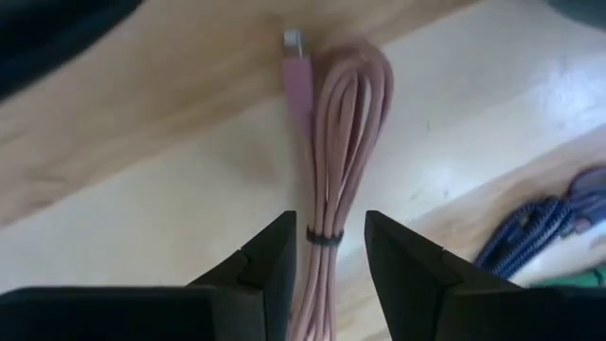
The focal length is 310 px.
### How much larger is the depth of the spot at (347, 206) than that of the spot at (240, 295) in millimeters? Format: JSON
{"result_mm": 69}

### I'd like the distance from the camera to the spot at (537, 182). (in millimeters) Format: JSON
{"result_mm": 164}

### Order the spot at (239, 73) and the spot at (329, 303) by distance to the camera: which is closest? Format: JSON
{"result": "spot at (239, 73)"}

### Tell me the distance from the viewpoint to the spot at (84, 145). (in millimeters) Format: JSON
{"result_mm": 84}

